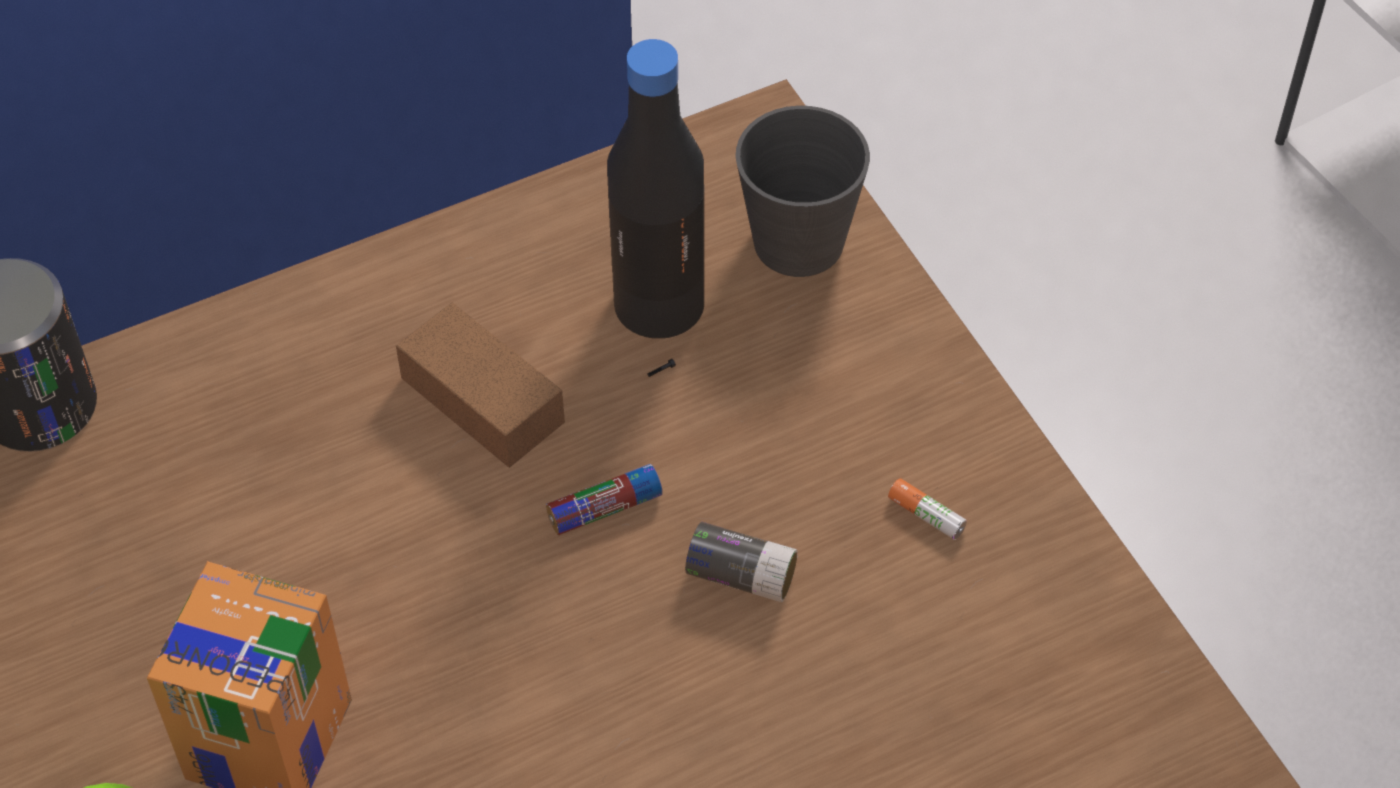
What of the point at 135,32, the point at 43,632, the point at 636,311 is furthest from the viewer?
the point at 135,32

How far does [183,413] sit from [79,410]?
0.214 feet

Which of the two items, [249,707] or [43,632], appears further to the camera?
[43,632]

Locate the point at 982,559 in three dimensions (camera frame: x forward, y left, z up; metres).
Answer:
(1.484, -0.173, -0.101)

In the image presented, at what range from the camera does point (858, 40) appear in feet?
8.717

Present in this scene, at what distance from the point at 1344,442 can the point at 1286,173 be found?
344 mm

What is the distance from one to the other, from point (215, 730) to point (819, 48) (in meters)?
1.490

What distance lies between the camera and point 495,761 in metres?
1.404

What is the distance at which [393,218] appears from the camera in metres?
2.084

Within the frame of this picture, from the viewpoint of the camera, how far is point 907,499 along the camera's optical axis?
1496mm

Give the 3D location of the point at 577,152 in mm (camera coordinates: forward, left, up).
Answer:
(2133, 108, 212)

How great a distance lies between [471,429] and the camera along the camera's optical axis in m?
1.531

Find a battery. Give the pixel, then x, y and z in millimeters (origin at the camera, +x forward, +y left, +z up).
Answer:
[927, 509], at (1490, -140, -71)

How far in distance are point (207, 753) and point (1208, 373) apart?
1309 millimetres

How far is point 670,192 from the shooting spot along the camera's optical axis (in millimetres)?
1472

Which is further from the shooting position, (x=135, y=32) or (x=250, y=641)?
(x=135, y=32)

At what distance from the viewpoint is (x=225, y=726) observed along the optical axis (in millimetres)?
1319

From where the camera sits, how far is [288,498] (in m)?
1.512
